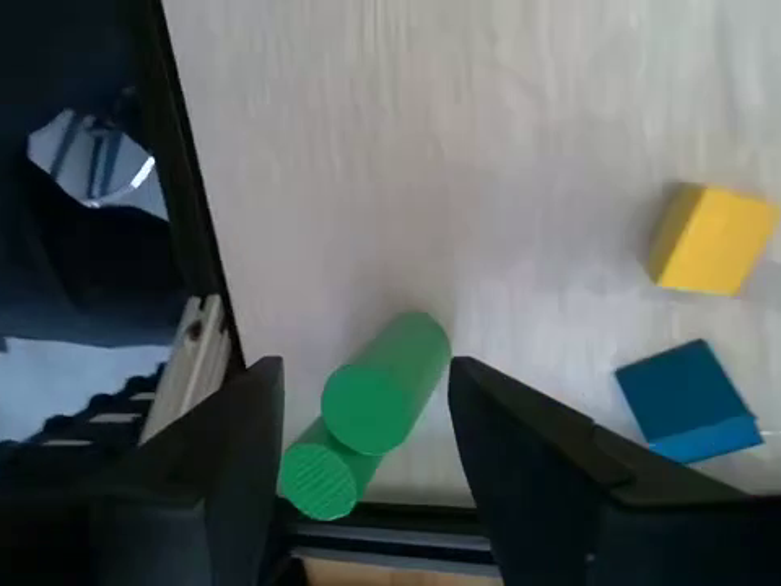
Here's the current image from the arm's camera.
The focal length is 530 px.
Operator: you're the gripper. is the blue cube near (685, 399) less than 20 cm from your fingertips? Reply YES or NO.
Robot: YES.
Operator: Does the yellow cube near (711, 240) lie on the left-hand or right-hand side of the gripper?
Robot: right
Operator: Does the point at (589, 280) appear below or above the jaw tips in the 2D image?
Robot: Above.
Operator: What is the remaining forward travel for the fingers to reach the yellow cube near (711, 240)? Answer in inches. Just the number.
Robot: 2.4
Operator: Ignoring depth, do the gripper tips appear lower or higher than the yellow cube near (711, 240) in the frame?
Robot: Lower.
